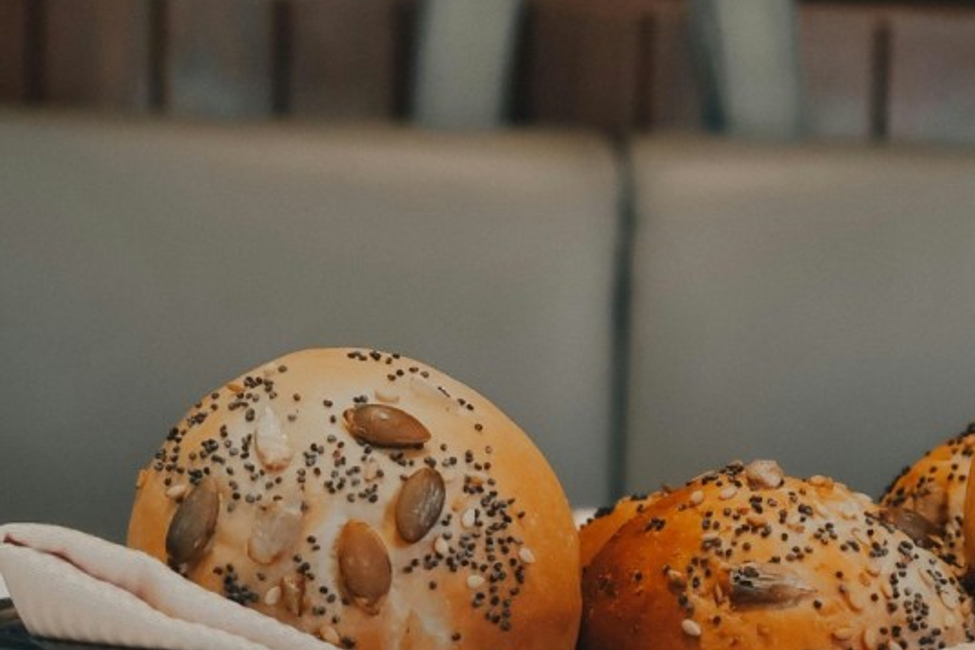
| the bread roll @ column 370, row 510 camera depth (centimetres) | 48 |
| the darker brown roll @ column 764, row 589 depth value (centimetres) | 50 |
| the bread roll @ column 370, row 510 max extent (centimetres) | 8 |
